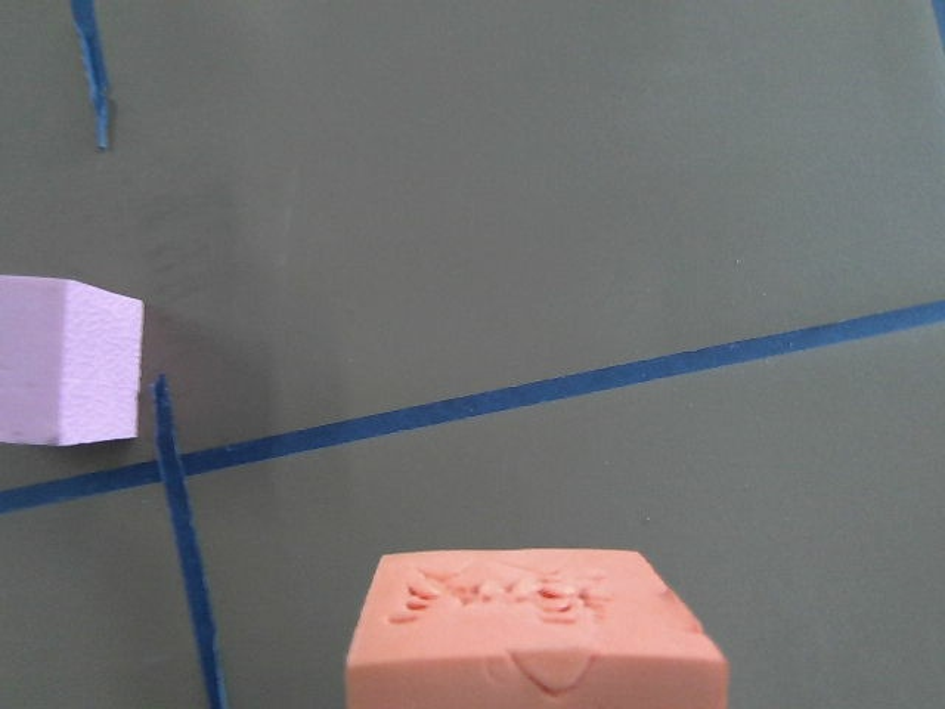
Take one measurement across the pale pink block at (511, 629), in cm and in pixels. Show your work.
Real size ≈ 6.1 cm
Opposite edges: (356, 629), (702, 629)
Size in pixels = 702 - 356 = 346 px
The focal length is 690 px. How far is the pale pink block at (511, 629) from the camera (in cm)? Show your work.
Distance = focal length × real size / size in pixels = 690 × 6.1 / 346 = 12.2 cm
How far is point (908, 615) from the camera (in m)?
0.304
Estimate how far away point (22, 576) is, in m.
0.296
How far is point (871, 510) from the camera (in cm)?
30.7
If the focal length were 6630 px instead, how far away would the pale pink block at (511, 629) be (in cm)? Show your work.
Distance = focal length × real size / size in pixels = 6630 × 6.1 / 346 = 116.9 cm
